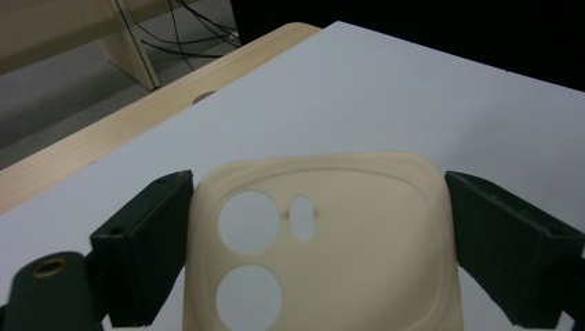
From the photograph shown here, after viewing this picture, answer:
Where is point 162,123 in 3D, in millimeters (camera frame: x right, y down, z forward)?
(-146, -48, 336)

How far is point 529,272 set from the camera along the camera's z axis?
6.2 centimetres

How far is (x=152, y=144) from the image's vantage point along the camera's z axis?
314mm

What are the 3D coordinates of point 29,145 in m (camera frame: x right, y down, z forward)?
(-1.201, -0.094, 1.358)

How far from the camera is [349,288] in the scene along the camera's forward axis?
81 mm

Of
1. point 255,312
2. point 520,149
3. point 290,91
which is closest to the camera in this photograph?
point 255,312

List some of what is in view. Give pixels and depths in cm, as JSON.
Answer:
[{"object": "cream phone case", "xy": [318, 242], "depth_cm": 8.3}]

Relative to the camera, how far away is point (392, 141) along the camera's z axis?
11.64 inches

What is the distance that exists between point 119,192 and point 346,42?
0.345m

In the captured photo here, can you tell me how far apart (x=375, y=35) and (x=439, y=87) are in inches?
5.43

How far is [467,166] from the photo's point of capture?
10.56 inches

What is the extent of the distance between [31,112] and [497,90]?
6.575ft

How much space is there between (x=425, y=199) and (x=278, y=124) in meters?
0.251

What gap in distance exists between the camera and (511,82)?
33.7 cm

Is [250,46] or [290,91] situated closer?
[290,91]

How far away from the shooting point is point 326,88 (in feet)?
1.188

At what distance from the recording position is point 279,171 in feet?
0.281

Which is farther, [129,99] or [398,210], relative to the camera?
[129,99]
